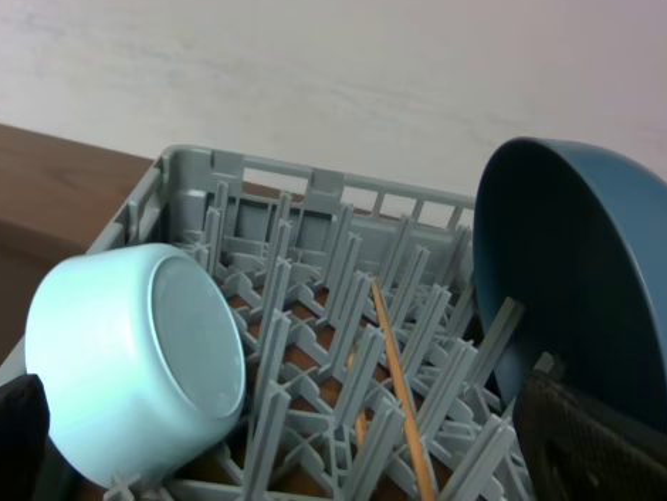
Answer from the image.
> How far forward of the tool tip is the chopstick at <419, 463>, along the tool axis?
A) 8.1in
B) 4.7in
B) 4.7in
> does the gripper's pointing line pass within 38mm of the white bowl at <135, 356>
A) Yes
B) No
B) No
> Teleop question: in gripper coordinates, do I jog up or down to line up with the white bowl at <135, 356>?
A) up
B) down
B) down
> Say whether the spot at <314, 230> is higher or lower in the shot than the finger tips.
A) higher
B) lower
A) higher
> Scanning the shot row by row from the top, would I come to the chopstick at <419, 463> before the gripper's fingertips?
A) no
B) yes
A) no
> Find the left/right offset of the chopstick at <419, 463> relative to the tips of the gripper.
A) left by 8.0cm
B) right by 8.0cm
B) right by 8.0cm
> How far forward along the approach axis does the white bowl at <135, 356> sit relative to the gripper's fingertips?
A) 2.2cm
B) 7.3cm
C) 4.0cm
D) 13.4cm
B) 7.3cm
